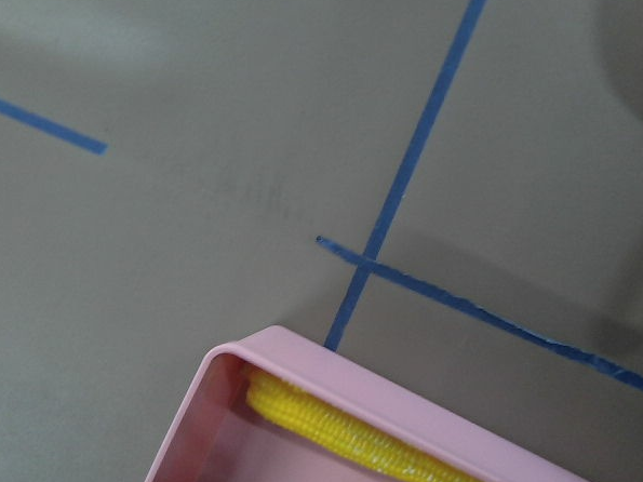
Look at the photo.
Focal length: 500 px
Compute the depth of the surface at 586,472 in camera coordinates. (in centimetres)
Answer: 33.4 cm.
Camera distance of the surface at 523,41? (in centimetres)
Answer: 32.7 cm.
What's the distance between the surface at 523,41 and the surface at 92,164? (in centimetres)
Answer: 31.0 cm.
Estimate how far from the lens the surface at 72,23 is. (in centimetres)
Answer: 36.5 cm.
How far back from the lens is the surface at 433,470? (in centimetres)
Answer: 30.1 cm.
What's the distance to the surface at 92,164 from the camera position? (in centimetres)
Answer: 36.7 cm.
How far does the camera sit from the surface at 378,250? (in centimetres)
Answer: 34.5 cm.
